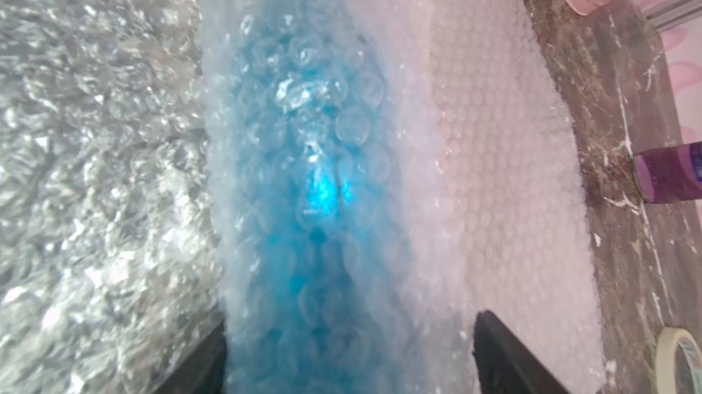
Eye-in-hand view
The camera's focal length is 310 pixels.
[request] Would someone who claims the pale tape roll lies right of the image centre be mistaken?
[reply] no
[request] To nudge the pale tape roll with the gripper, which way should the gripper head, left or right, from the camera's view?
[reply] right
